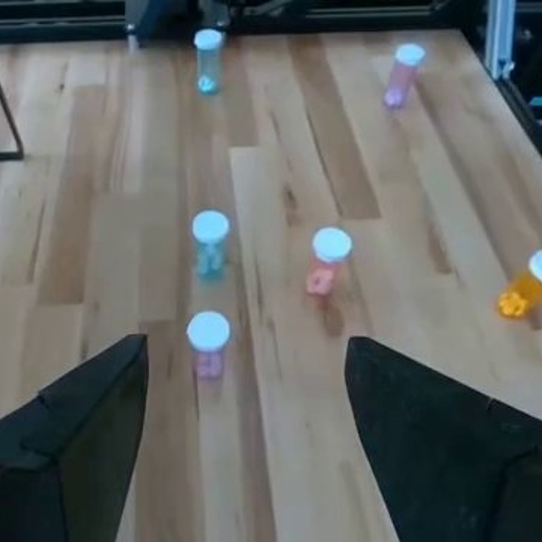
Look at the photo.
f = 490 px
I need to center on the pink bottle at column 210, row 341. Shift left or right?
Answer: left
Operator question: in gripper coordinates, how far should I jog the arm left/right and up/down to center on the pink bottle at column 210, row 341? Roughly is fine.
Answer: left by 1 centimetre / down by 9 centimetres
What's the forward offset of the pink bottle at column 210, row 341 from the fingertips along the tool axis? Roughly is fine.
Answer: 18 centimetres
